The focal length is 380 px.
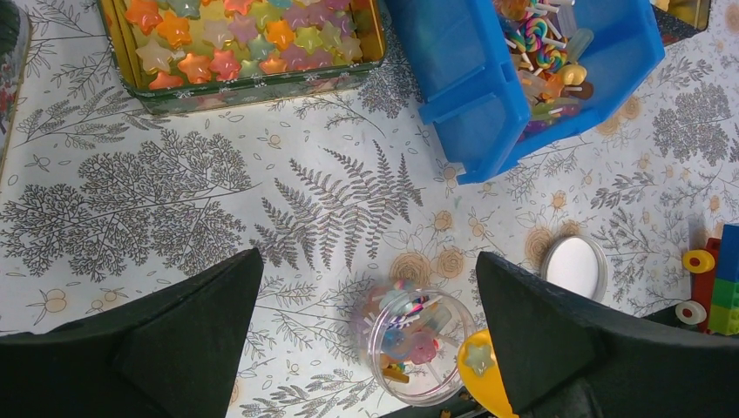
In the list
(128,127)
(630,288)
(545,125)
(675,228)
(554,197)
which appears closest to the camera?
(128,127)

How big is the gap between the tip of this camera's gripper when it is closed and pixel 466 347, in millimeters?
140

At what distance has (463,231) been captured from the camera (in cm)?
34.7

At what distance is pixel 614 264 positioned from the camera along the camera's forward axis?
41.5 cm

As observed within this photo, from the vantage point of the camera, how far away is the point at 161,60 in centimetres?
25.7

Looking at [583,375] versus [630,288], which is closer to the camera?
[583,375]

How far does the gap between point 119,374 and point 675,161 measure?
576 mm

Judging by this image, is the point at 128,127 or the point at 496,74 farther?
the point at 128,127

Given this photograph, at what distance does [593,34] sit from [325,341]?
334 mm

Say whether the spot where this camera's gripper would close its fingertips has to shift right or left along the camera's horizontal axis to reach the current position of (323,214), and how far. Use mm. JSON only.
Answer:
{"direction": "left", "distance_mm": 36}

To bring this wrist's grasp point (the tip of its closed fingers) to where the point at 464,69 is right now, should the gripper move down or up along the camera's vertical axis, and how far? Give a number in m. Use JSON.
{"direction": "up", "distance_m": 0.118}

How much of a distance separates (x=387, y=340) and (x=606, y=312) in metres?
0.189

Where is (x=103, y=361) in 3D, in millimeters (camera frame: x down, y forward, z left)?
(25, 63, 46)

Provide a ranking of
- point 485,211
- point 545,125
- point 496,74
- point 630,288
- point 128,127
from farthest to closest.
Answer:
point 630,288, point 485,211, point 545,125, point 128,127, point 496,74

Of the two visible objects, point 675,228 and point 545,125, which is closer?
point 545,125

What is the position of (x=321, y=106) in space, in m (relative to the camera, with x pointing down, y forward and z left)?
(-0.086, 0.303, 0.041)

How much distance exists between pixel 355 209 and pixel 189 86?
150mm

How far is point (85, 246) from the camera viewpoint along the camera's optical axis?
0.248m

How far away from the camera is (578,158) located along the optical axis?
39.7 centimetres

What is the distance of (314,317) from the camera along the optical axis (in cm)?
29.9

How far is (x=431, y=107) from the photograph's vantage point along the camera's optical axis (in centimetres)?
30.6

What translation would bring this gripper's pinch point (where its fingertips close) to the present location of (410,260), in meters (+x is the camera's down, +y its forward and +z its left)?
(0.023, 0.180, -0.037)

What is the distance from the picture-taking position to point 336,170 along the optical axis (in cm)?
30.7

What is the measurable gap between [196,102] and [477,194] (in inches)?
9.75

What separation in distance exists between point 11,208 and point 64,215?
27 mm

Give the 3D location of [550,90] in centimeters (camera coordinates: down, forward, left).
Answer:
(-10.8, 32.8, -15.8)

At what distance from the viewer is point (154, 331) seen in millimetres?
78
